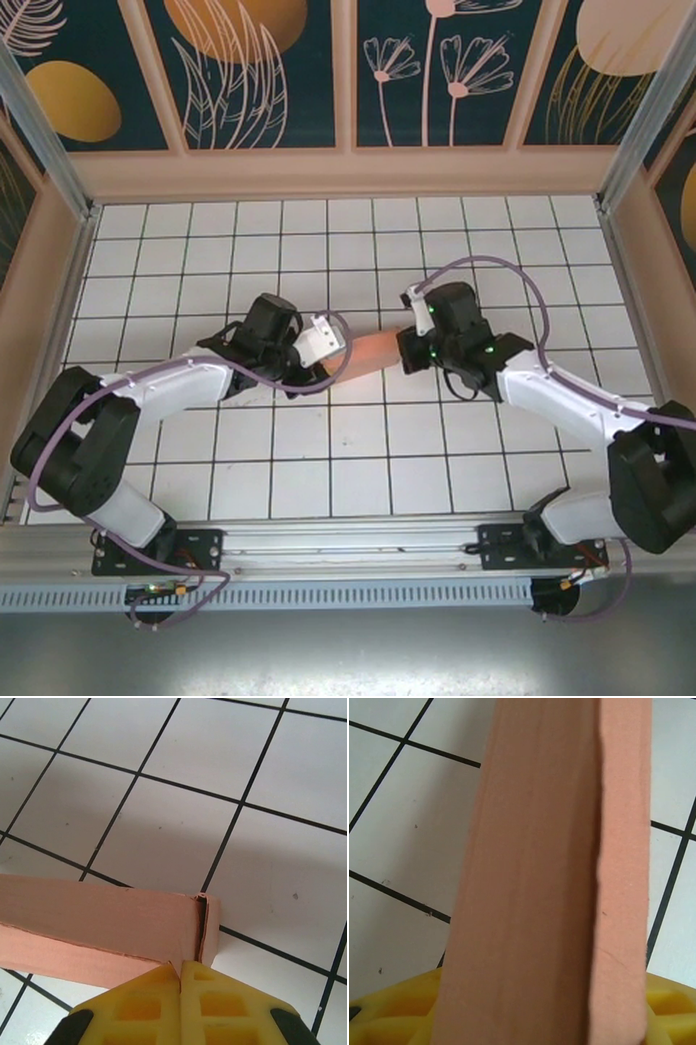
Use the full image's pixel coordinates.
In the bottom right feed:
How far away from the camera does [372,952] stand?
167 millimetres

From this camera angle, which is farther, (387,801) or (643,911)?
(387,801)

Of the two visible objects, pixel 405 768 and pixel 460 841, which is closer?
pixel 460 841

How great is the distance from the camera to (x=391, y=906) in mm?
173

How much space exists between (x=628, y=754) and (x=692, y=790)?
13.2cm

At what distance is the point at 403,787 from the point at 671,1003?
0.20 metres

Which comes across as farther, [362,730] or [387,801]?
[362,730]

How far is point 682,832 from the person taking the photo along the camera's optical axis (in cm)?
16.3

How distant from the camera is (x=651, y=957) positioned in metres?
0.15

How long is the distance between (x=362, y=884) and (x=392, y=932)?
0.123 ft

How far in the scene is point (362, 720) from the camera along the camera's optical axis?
0.716 ft

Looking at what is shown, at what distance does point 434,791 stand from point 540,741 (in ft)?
0.47

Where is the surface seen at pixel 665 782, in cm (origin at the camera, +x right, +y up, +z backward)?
(8.8, 5.5, -17.3)

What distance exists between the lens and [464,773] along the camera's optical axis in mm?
194

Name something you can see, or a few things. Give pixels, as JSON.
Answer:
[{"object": "paper box", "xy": [546, 865]}]

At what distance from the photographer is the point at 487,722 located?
0.20 m

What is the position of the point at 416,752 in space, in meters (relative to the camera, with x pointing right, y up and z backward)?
(-0.075, 0.084, -0.204)

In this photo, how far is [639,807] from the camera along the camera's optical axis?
0.06 m
